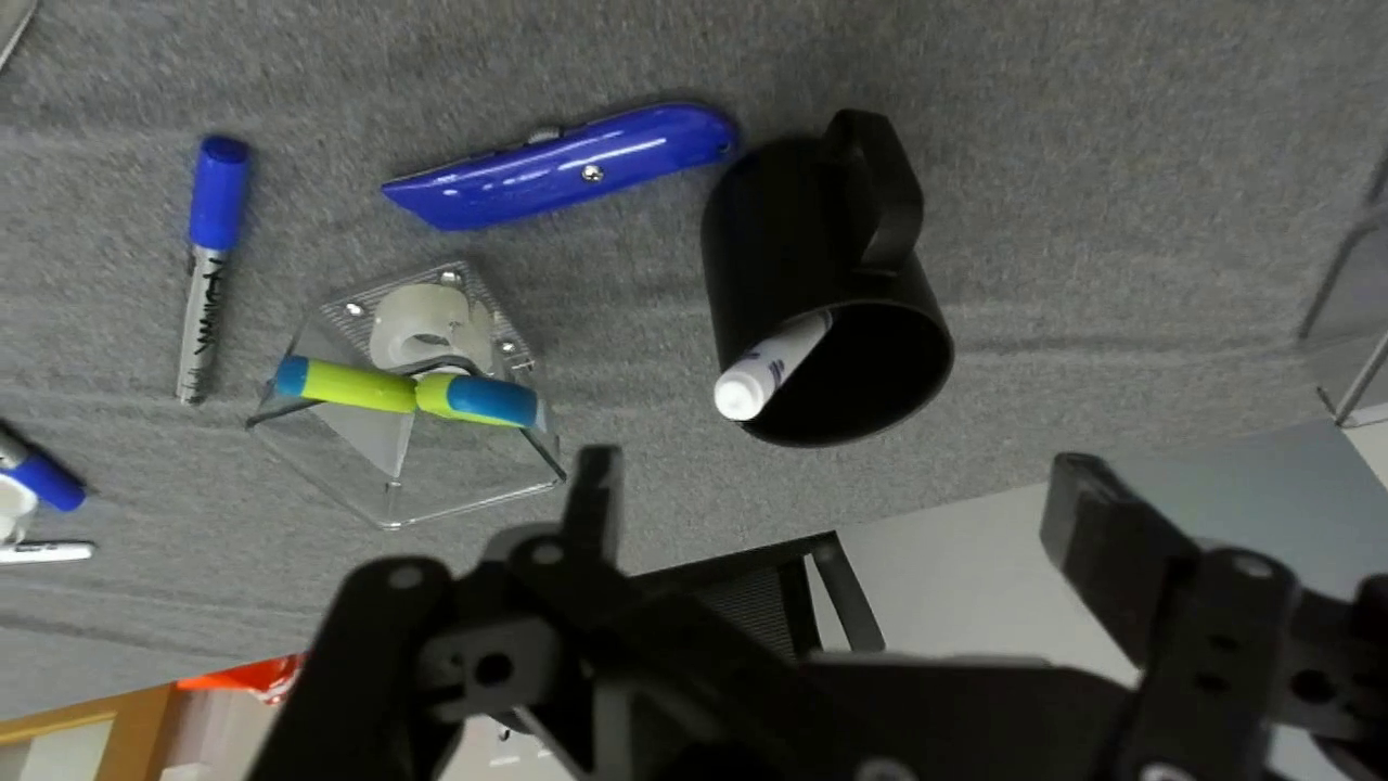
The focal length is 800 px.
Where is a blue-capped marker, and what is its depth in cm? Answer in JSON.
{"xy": [223, 155], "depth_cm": 30.1}
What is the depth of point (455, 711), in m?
0.11
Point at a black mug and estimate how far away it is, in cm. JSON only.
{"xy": [817, 204], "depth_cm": 29.7}
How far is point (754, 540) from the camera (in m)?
0.62
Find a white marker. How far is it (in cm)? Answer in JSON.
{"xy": [754, 378], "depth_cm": 24.2}
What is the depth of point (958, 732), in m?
0.09
